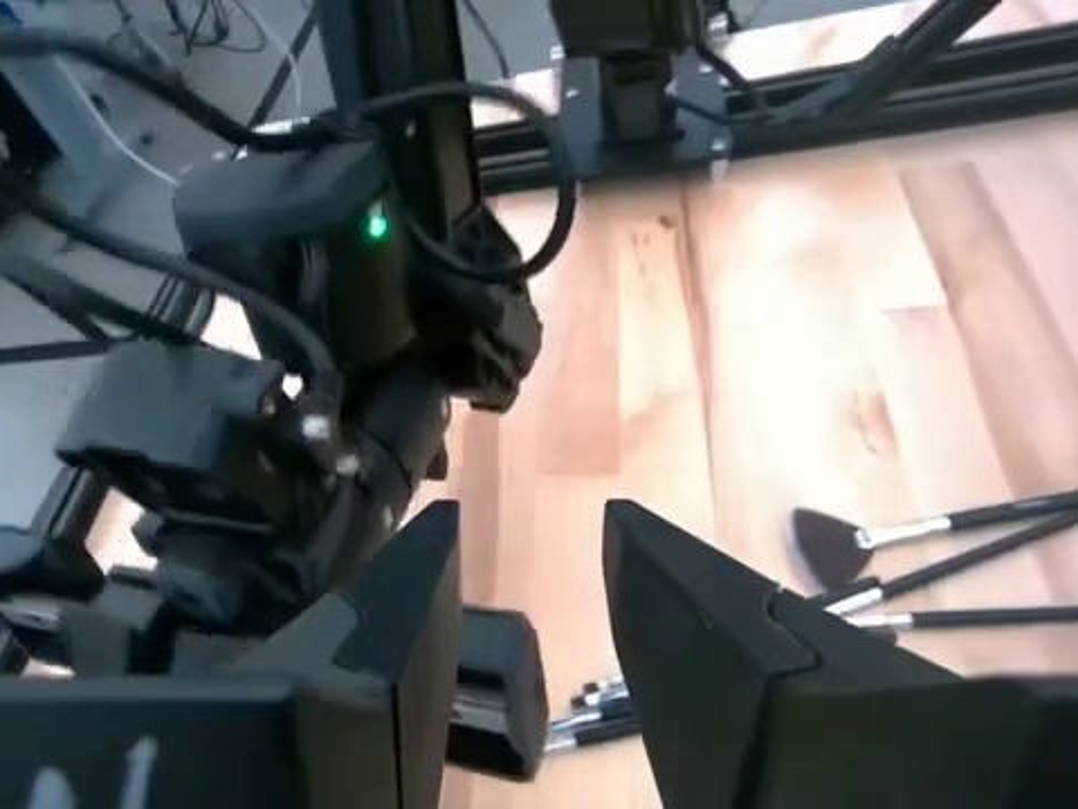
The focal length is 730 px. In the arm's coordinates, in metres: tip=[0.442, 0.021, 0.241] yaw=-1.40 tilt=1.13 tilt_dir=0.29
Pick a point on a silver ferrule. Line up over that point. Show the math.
Silver ferrule: at (874, 538)
Going straight down, the gripper lands: below the image
Offset right in the image ≈ 0.124 m
Offset up in the image ≈ 0.128 m
Image right, in the arm's axes = (cos(yaw), sin(yaw)) = (cos(-1.40), sin(-1.40)) = (0.170, -0.985)
Image up, in the arm's axes = (-sin(yaw), cos(yaw)) = (0.985, 0.170)
Move = offset right * image right + offset up * image up = 0.124 * (0.170, -0.985) + 0.128 * (0.985, 0.170) = (0.147, -0.100) m
Goal = tip + move = (0.442, 0.021) + (0.147, -0.100) = (0.589, -0.079) m
Length of the move = sqrt(0.147^2 + (-0.100)^2) = 0.178 m
Lined up to begin with (within 0.02 m)? 0.178 >= 0.02, so no
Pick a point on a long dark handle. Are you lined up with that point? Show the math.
Long dark handle: at (1049, 504)
Going straight down, the gripper lands: below the image
Offset right in the image ≈ 0.199 m
Offset up in the image ≈ 0.132 m
Image right, in the arm's axes = (cos(yaw), sin(yaw)) = (cos(-1.40), sin(-1.40)) = (0.170, -0.985)
Image up, in the arm's axes = (-sin(yaw), cos(yaw)) = (0.985, 0.170)
Move = offset right * image right + offset up * image up = 0.199 * (0.170, -0.985) + 0.132 * (0.985, 0.170) = (0.164, -0.174) m
Goal = tip + move = (0.442, 0.021) + (0.164, -0.174) = (0.606, -0.153) m
Length of the move = sqrt(0.164^2 + (-0.174)^2) = 0.239 m
Lined up (within 0.02 m)? 0.239 >= 0.02, so no
